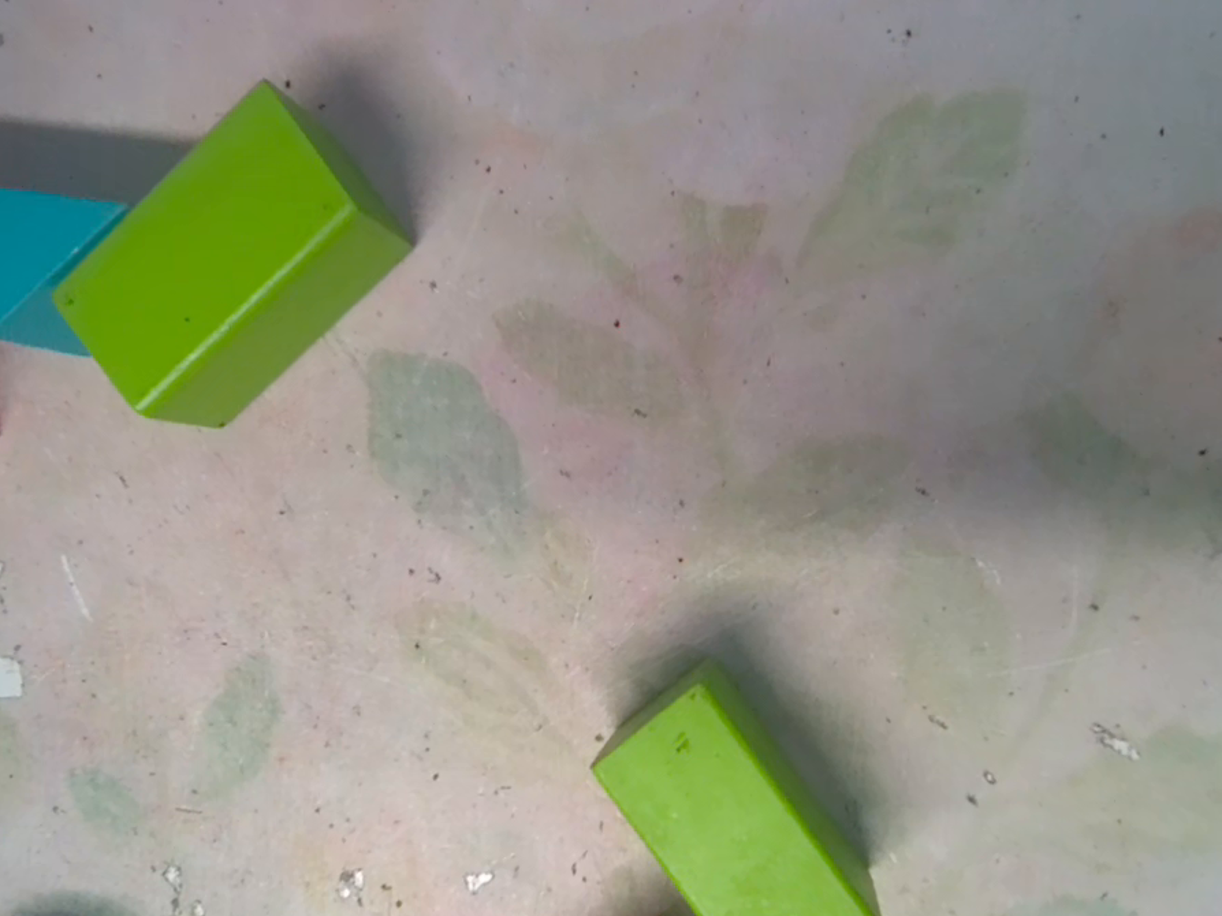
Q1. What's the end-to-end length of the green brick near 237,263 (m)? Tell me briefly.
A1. The true length of the green brick near 237,263, not its pixel size, is 0.063 m.

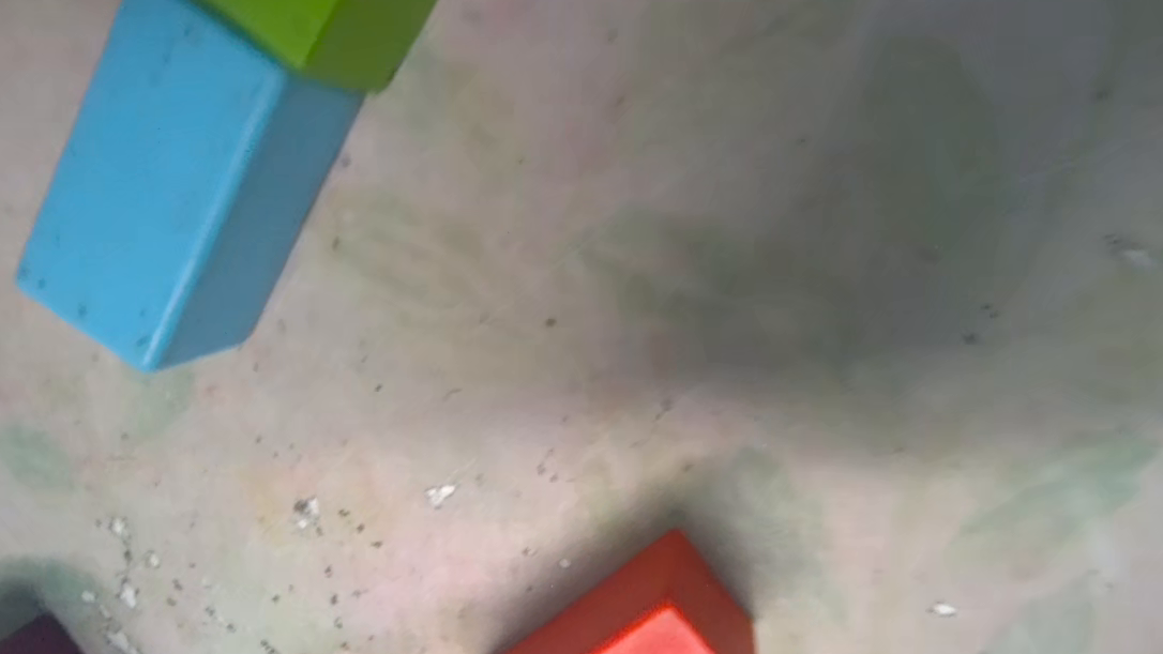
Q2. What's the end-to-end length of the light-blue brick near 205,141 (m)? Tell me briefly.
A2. The true length of the light-blue brick near 205,141, not its pixel size, is 0.058 m.

